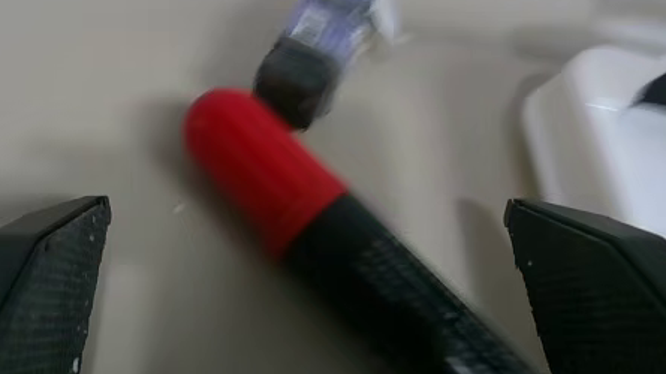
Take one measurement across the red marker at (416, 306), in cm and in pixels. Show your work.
Physical span ≈ 1.6 cm
Opposite edges: (372, 351), (442, 282)
Apparent span = √((442 - 372)² + (351 - 282)²) = 98 px
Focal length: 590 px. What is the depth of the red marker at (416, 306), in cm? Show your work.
Distance = focal length · physical span / apparent span = 590 · 1.6 / 98 = 9.6 cm
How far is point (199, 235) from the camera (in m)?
0.11
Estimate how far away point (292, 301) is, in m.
0.11
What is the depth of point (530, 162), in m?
0.14
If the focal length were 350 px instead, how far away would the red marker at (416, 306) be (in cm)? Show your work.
Distance = focal length · physical span / apparent span = 350 · 1.6 / 98 = 5.7 cm
